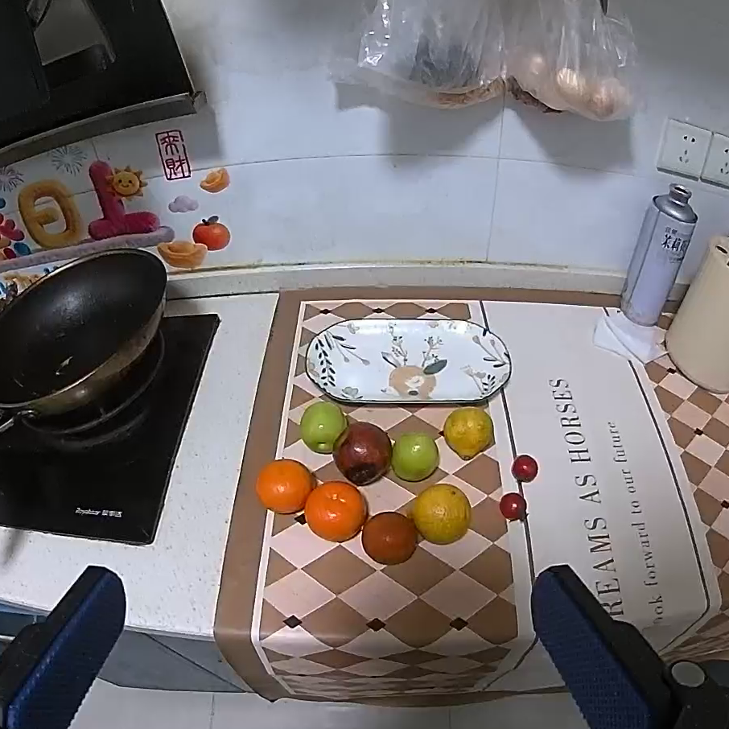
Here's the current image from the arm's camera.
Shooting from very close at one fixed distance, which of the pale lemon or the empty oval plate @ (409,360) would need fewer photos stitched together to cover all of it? the pale lemon
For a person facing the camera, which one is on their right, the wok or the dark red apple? the wok
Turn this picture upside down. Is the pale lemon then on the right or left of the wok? left
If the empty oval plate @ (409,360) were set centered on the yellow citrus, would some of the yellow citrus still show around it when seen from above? no
